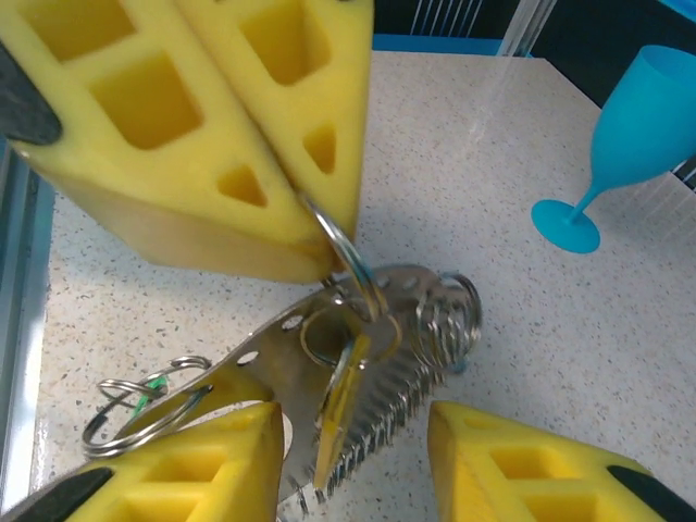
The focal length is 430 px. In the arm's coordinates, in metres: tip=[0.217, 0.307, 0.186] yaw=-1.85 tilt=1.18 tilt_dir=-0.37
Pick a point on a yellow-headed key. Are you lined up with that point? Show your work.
Yellow-headed key: pixel (346, 393)
Spot straight below the gripper: (356, 423)
Offset right in the picture ≈ -0.004 m
Offset up in the picture ≈ 0.002 m
Picture right, in the arm's axes = (cos(yaw), sin(yaw)) = (cos(-1.85), sin(-1.85)) = (-0.276, -0.961)
Picture up, in the arm's axes = (-sin(yaw), cos(yaw)) = (0.961, -0.276)
Move = offset right × picture right + offset up × picture up = -0.004 × (-0.276, -0.961) + 0.002 × (0.961, -0.276) = (0.003, 0.003) m
New position = tip + move = (0.217, 0.307) + (0.003, 0.003) = (0.220, 0.310) m
Length of the move = √(0.003² + 0.003²) = 0.004 m
Lined up (within 0.02 m)? 0.004 < 0.02, so yes
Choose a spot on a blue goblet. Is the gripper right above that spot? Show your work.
Blue goblet: pixel (636, 120)
Spot straight below the gripper: (356, 423)
Offset right in the picture ≈ 0.225 m
Offset up in the picture ≈ 0.255 m
Picture right, in the arm's axes = (cos(yaw), sin(yaw)) = (cos(-1.85), sin(-1.85)) = (-0.276, -0.961)
Picture up, in the arm's axes = (-sin(yaw), cos(yaw)) = (0.961, -0.276)
Move = offset right × picture right + offset up × picture up = 0.225 × (-0.276, -0.961) + 0.255 × (0.961, -0.276) = (0.183, -0.287) m
New position = tip + move = (0.217, 0.307) + (0.183, -0.287) = (0.400, 0.020) m
Length of the move = √(0.183² + (-0.287)²) = 0.340 m
Lined up (within 0.02 m)? 0.340 ≥ 0.02, so no
